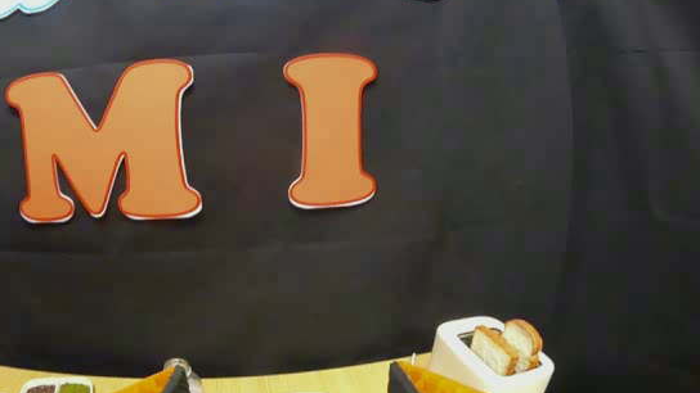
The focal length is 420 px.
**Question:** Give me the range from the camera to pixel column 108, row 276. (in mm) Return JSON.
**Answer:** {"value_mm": 676}

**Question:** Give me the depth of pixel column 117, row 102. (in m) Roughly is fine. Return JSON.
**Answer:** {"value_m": 0.62}

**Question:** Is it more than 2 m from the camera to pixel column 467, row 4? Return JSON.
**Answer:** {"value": false}

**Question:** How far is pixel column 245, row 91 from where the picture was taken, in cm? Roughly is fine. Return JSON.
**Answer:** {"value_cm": 69}

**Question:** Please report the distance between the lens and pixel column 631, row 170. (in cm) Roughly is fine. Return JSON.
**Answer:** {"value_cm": 72}

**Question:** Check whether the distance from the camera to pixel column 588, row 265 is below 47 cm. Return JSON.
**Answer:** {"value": false}

